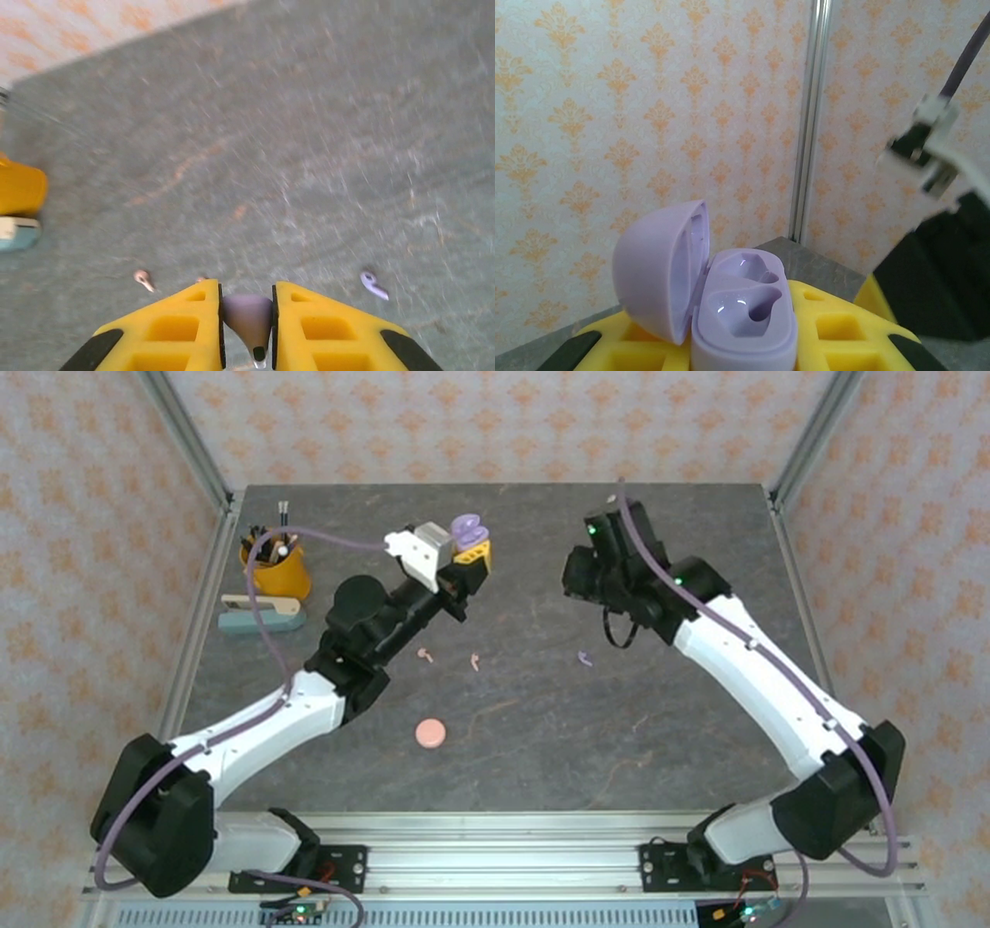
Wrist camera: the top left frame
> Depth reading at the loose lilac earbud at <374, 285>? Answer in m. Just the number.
0.304
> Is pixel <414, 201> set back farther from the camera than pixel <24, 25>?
no
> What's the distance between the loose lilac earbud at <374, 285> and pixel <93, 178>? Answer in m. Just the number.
0.437
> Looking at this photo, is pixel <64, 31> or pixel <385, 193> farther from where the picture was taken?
pixel <64, 31>
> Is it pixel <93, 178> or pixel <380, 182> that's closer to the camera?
pixel <380, 182>
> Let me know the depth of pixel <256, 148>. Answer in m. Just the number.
0.397
